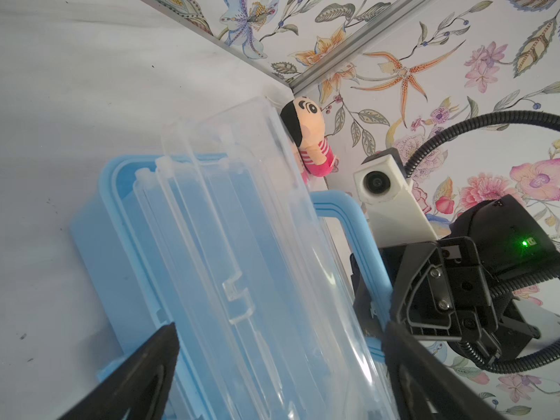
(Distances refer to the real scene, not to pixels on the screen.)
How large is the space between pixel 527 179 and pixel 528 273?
457 millimetres

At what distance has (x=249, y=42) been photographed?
510 millimetres

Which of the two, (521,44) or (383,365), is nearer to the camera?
(383,365)

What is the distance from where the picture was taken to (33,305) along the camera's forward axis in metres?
0.15

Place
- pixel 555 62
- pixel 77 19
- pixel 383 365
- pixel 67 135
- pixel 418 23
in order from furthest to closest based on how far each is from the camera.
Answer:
pixel 418 23
pixel 555 62
pixel 77 19
pixel 67 135
pixel 383 365

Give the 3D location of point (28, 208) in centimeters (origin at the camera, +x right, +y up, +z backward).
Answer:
(-17.6, 0.1, -16.5)

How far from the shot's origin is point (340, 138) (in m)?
0.70

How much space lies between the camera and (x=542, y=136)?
490mm

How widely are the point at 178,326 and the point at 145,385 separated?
0.06 metres

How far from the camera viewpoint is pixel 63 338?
0.529 feet

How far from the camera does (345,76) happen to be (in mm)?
666

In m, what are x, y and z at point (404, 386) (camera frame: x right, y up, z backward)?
(0.043, -0.057, -0.083)

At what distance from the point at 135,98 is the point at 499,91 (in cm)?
70.8

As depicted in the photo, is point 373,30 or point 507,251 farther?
point 373,30

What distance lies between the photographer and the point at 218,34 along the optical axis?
46.2 centimetres

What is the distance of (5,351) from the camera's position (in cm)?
14.1

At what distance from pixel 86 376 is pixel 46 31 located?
27.0 cm

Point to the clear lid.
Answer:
(239,254)
